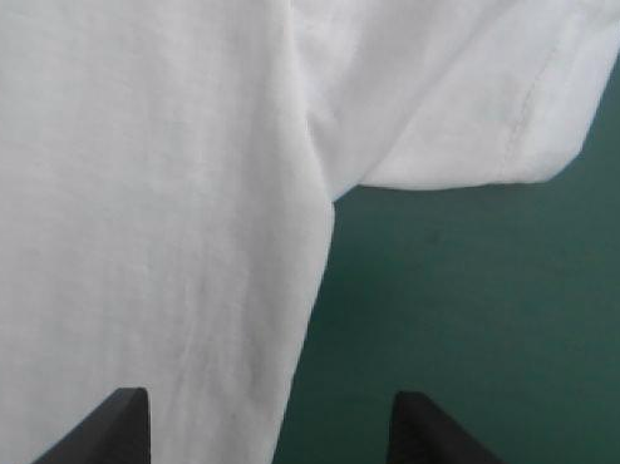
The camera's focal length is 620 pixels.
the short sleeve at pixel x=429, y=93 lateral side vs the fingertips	right
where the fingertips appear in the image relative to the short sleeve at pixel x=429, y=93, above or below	below
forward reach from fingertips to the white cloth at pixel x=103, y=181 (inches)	2.7
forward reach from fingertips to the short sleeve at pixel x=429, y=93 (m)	0.076
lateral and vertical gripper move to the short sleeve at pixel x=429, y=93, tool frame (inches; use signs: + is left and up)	-1.8, 2.3
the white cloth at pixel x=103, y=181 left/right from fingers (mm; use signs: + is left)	46
